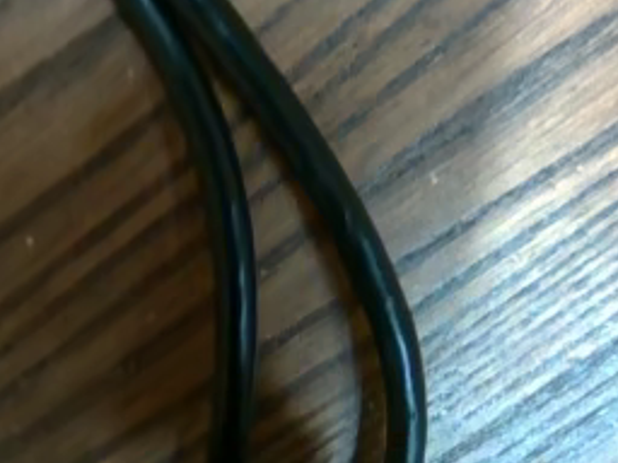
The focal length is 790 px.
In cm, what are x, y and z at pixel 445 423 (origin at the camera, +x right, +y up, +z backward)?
(1.7, -2.4, -9.9)

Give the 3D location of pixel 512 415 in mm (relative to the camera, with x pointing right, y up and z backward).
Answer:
(25, -23, -100)

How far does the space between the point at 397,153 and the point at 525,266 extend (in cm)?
2.1

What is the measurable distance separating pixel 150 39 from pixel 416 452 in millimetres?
58

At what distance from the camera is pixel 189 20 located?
0.083 m

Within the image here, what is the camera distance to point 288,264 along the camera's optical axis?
0.302 feet

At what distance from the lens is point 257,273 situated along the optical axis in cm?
9.2

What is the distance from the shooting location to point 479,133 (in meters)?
0.090

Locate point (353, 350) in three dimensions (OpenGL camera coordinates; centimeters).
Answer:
(0.5, -1.4, -9.6)

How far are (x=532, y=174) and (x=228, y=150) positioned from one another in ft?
0.113

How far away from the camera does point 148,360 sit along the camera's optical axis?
94mm

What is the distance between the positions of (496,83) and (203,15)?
0.032 m

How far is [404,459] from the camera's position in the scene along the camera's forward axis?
0.098 m

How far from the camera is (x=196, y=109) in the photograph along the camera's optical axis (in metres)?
0.085

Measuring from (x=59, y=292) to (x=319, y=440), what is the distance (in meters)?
0.037

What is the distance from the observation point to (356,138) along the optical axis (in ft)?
0.292

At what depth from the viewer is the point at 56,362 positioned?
0.093 metres
